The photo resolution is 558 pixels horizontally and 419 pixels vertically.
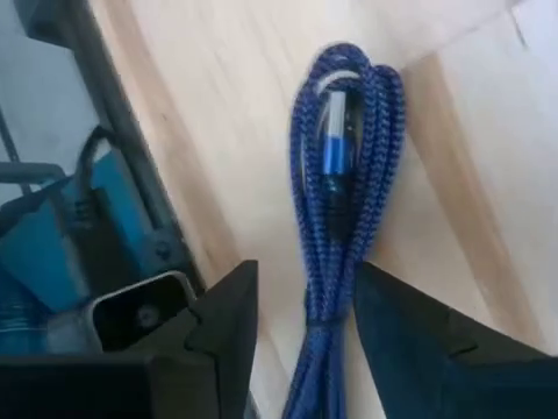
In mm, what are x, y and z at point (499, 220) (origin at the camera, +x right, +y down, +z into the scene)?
(63, 3, 110)

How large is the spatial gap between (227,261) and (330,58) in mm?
90

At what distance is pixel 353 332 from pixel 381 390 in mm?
47

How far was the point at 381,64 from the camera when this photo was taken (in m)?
0.111

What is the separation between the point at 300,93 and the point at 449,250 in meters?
0.067

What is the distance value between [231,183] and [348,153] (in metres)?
0.058

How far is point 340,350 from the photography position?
121mm

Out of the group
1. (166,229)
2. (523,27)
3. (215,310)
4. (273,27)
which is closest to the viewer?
(215,310)

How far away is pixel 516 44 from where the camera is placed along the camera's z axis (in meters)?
0.099

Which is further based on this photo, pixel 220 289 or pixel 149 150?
pixel 149 150

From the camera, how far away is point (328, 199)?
0.111m

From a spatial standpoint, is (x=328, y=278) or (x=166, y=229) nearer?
(x=328, y=278)

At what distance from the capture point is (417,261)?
12.4 centimetres

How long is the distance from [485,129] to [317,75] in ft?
0.164

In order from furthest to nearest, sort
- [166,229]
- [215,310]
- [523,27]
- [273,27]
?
[166,229] > [273,27] > [523,27] > [215,310]

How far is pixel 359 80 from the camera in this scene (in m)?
0.107

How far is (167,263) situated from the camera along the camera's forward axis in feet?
0.519

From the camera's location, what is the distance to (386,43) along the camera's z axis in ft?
0.374

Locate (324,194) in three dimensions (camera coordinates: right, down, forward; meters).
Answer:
(0.013, -0.004, 0.111)

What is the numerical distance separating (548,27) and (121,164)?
0.520ft

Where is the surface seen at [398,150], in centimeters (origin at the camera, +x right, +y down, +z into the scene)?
(3.3, -1.6, 10.5)

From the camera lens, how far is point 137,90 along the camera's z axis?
0.165 m

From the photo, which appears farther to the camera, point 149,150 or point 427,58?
point 149,150
